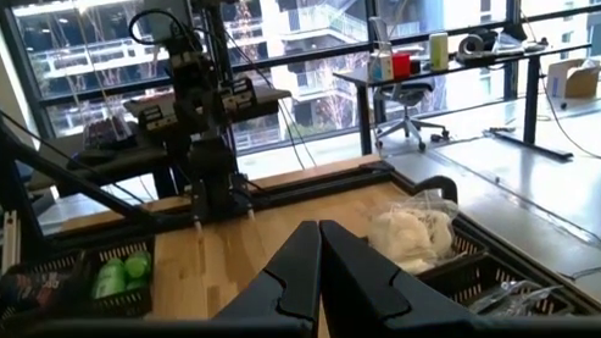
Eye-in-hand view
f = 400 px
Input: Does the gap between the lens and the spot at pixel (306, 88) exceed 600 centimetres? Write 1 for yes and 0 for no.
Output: 0
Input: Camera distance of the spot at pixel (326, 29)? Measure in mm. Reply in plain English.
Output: The camera sees the spot at pixel (326, 29) at a depth of 3629 millimetres.
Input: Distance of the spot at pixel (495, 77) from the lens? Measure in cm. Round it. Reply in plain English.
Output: The depth of the spot at pixel (495, 77) is 397 centimetres.
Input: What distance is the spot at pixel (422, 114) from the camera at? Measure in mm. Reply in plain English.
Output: The spot at pixel (422, 114) is at a depth of 3927 millimetres.
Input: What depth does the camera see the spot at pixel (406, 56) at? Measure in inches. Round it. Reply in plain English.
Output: Measured from the camera, the spot at pixel (406, 56) is 97 inches away.
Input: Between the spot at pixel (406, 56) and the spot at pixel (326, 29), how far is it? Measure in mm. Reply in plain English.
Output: The Euclidean distance from the spot at pixel (326, 29) to the spot at pixel (406, 56) measures 1379 millimetres.
